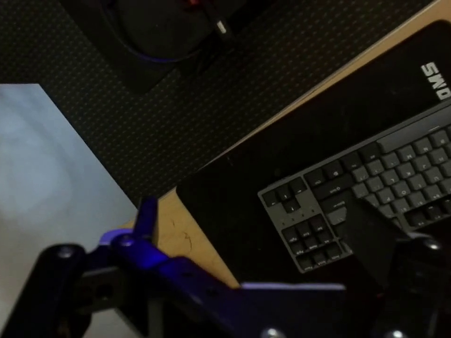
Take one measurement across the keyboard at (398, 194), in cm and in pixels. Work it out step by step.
True size ≈ 12.9 cm
Edge pixels: (373, 137), (415, 230)
Apparent size = √((415 − 373)² + (230 − 137)²) = 102 px
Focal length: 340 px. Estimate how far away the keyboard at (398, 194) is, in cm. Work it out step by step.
Depth = focal length × true size ÷ apparent size = 340 × 12.9 ÷ 102 = 43.0 cm
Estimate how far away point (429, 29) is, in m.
0.408
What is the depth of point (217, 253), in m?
0.537
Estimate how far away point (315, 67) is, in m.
1.219
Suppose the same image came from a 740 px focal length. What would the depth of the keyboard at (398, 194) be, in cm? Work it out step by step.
Depth = focal length × true size ÷ apparent size = 740 × 12.9 ÷ 102 = 93.6 cm
